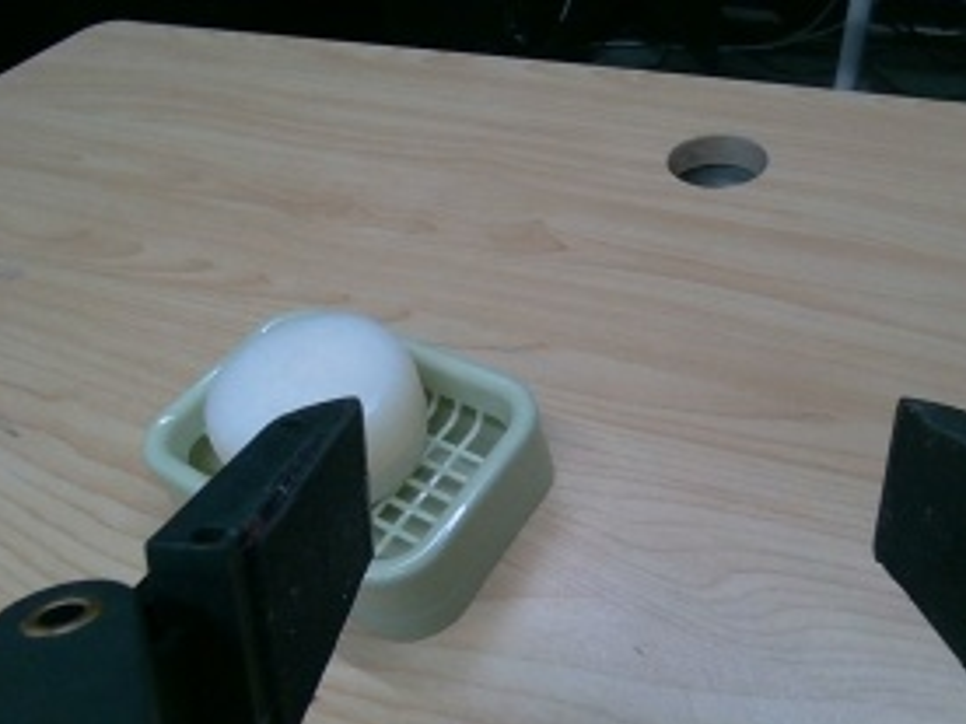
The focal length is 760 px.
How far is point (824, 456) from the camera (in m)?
0.257
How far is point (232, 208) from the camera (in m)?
0.405
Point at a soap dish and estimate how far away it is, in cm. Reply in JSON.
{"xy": [446, 522], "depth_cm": 21.6}
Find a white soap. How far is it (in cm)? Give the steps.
Location: (323, 358)
Edge pixels: (221, 370), (424, 422)
Span in the image = √((424 − 221)² + (422 − 370)²) = 210 px
True span ≈ 6.6 cm
Depth = focal length × true span ÷ span in the image = 760 × 6.6 ÷ 210 = 23.9 cm
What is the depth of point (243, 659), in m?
0.067
